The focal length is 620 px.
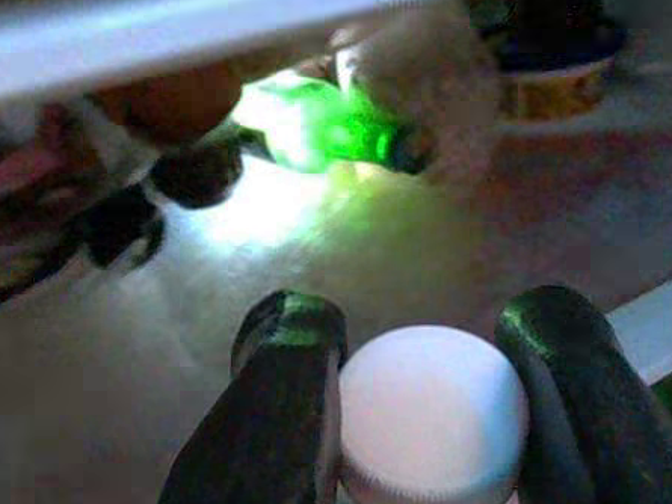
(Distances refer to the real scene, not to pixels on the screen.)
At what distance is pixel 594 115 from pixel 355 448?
40.5cm

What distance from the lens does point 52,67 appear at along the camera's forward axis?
7.6 centimetres

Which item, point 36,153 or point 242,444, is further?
point 36,153

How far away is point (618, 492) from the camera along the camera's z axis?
55 millimetres

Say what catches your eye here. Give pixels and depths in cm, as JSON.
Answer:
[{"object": "cup", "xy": [554, 76], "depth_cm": 41.4}, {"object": "white cap", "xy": [432, 412], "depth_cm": 7.8}]

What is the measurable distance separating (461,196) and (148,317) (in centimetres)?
18.5

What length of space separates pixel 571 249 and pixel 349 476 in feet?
0.797

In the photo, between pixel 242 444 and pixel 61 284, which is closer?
pixel 242 444

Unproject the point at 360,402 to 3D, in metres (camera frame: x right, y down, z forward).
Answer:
(0.003, 0.020, 0.080)

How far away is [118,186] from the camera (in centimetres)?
33.7

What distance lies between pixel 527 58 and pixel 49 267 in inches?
12.80

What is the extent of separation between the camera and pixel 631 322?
233 millimetres

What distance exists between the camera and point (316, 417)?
0.068 metres

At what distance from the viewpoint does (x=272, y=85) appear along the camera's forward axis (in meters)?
0.415

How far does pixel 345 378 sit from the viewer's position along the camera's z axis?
83 mm

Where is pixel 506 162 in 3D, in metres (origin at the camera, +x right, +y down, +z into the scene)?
(0.108, -0.057, 0.386)

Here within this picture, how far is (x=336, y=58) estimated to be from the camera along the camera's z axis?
41.1cm
